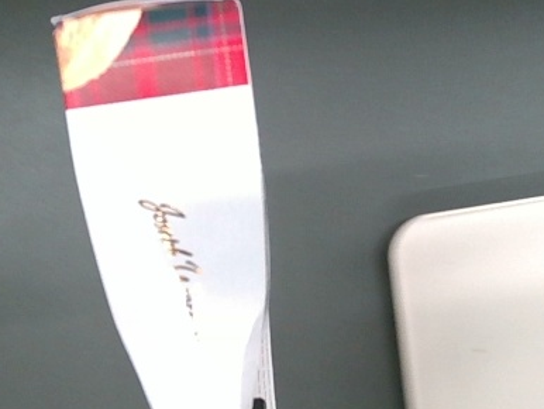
**The point at (286, 34) further away than the point at (183, 129)? Answer yes or no.**
Yes

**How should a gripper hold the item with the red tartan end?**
Gently, without crushing it

**Camera distance of the box at (176, 253)?**
Maybe 11 cm.

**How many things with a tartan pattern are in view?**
Just one

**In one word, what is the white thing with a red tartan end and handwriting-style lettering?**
Packet

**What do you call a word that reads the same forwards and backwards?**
A palindrome

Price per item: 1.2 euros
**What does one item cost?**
1.2 euros

